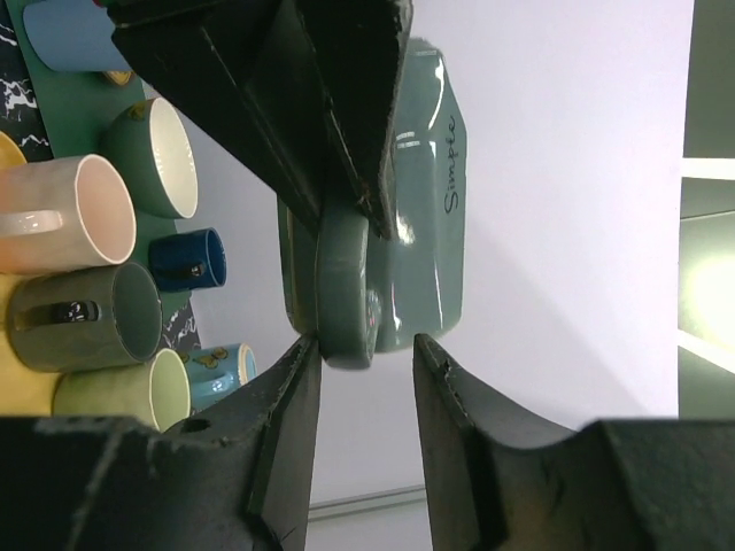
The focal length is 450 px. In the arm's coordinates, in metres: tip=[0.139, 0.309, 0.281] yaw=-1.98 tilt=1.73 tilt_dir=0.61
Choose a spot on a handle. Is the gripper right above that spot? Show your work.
Handle: at (29, 223)
Where the gripper would land: (366, 338)
Error right in the image: about -0.117 m
Error up in the image: about 0.122 m
Image right, in the arm's axes = (cos(yaw), sin(yaw)) = (cos(-1.98), sin(-1.98)) = (-0.398, -0.917)
Image up, in the arm's axes = (-sin(yaw), cos(yaw)) = (0.917, -0.398)
Move = error right * image right + error up * image up = -0.117 * (-0.398, -0.917) + 0.122 * (0.917, -0.398) = (0.158, 0.059) m
Target = tip + move = (0.139, 0.309) + (0.158, 0.059) = (0.297, 0.368) m
Distance to move = sqrt(0.158^2 + 0.059^2) = 0.169 m
Lined up (within 0.02 m)? 0.169 >= 0.02, so no
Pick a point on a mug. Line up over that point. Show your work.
Mug: at (93, 318)
Where the gripper would land: (366, 338)
Error right in the image: about -0.060 m
Error up in the image: about 0.182 m
Image right, in the arm's axes = (cos(yaw), sin(yaw)) = (cos(-1.98), sin(-1.98)) = (-0.398, -0.917)
Image up, in the arm's axes = (-sin(yaw), cos(yaw)) = (0.917, -0.398)
Move = error right * image right + error up * image up = -0.060 * (-0.398, -0.917) + 0.182 * (0.917, -0.398) = (0.191, -0.017) m
Target = tip + move = (0.139, 0.309) + (0.191, -0.017) = (0.330, 0.292) m
Distance to move = sqrt(0.191^2 + (-0.017)^2) = 0.192 m
Lined up already (within 0.02 m)? 0.192 >= 0.02, so no
